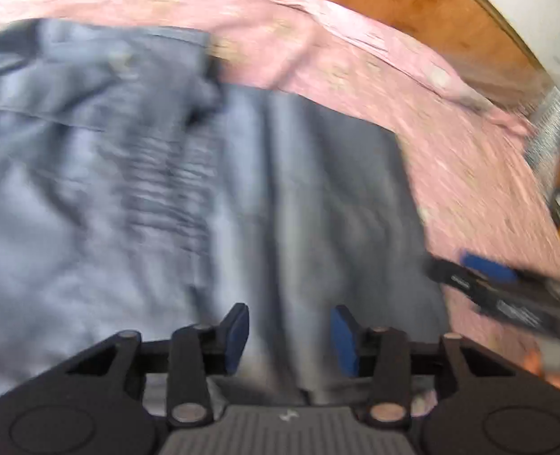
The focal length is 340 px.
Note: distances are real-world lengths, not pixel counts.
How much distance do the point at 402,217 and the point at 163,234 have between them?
22.3 cm

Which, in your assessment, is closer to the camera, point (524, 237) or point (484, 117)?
point (524, 237)

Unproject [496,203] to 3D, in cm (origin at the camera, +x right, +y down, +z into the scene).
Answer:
(35.4, -4.2, 45.9)

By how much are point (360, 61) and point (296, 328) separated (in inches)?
16.45

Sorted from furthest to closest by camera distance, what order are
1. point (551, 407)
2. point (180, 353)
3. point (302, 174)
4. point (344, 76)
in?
point (344, 76), point (302, 174), point (180, 353), point (551, 407)

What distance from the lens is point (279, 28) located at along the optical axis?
0.392 metres

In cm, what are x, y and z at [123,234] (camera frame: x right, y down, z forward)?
(-9.1, 0.4, 17.6)

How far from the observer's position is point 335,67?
1.318 ft

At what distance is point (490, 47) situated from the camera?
0.564m

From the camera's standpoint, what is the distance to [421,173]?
37.3 cm

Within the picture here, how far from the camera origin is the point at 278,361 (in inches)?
7.40

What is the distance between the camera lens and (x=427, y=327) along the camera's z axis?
260mm

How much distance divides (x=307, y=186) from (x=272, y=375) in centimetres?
14.7

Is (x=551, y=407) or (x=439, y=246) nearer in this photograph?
(x=551, y=407)

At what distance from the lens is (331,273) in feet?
0.781

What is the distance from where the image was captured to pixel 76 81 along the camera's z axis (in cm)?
17.5

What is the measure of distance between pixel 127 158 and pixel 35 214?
68 millimetres

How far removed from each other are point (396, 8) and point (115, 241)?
24.02 inches

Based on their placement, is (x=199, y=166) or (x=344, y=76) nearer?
(x=199, y=166)

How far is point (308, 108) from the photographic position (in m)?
0.313

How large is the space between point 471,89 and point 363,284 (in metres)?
0.607

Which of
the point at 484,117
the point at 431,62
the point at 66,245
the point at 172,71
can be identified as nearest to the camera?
the point at 66,245

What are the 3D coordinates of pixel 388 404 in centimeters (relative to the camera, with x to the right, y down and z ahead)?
(2.2, 3.7, 5.9)
